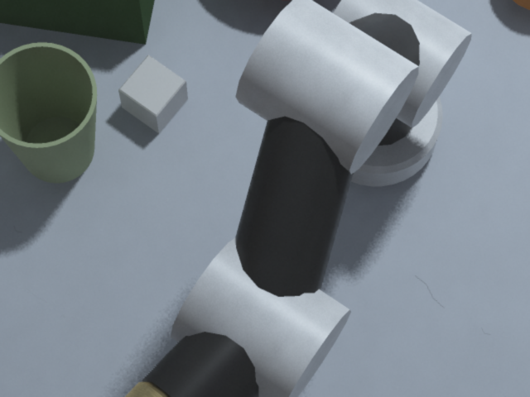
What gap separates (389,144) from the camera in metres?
1.047

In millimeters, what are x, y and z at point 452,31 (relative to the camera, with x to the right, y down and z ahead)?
(118, -105, 931)

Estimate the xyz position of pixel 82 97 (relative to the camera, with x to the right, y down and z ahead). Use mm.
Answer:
(-128, -71, 1038)

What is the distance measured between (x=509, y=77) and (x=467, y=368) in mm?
226

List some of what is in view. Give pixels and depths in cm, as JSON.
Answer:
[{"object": "cup", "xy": [48, 110], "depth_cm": 107.4}]

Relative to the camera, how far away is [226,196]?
3.513 feet

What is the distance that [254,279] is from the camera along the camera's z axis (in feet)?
2.698

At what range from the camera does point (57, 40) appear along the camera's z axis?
1109mm

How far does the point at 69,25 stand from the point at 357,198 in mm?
249

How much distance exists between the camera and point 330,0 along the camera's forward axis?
112.3cm

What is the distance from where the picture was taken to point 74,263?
1053 mm

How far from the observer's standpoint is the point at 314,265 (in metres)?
0.827

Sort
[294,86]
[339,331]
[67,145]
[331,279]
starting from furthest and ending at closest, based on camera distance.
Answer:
[331,279], [67,145], [339,331], [294,86]

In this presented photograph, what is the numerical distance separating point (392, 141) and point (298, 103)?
246mm

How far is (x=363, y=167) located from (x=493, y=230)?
0.107m

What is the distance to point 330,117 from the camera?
31.61 inches

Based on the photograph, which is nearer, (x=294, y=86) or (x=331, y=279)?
(x=294, y=86)
